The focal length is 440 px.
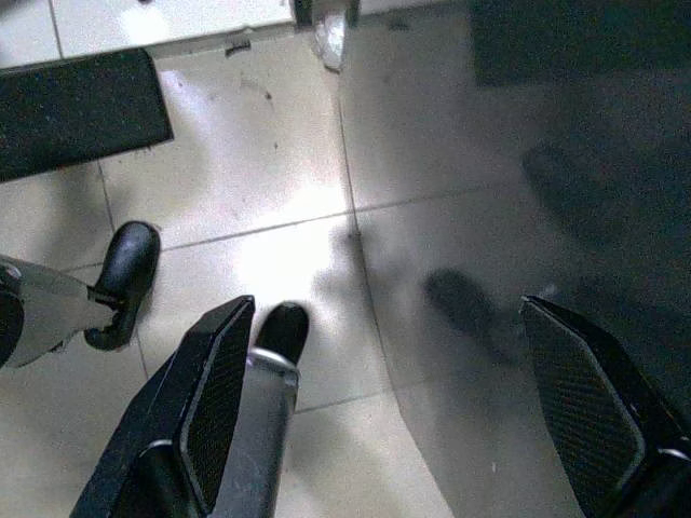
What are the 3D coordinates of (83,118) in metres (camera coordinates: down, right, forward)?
(-0.196, -0.382, 0.632)

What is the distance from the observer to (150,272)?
632 millimetres

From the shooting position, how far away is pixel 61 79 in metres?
0.628

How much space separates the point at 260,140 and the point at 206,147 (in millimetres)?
81

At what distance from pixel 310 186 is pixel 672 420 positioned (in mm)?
608

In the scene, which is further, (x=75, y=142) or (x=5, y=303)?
(x=75, y=142)

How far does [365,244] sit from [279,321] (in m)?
0.166

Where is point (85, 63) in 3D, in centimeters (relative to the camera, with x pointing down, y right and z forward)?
(-27.2, -37.4, 62.5)

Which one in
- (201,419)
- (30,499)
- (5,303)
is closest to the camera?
(201,419)

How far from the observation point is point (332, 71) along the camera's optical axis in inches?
26.02

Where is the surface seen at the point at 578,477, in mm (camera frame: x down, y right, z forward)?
(45, 46, 86)

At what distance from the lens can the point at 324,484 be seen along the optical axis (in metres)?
0.652

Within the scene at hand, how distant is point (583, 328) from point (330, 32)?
61.8 centimetres

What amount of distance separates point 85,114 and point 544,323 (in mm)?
716

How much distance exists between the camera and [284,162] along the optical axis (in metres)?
0.652

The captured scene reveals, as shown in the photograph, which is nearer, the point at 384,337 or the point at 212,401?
the point at 212,401

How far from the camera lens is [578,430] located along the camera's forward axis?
86 millimetres

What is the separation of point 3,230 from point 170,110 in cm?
29.7

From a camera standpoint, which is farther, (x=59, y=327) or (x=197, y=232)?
(x=197, y=232)

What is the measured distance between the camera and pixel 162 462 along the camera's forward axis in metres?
0.066

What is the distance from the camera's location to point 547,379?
9.9cm

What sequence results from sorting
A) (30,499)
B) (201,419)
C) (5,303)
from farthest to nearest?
(30,499)
(5,303)
(201,419)

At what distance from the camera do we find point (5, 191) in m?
0.636
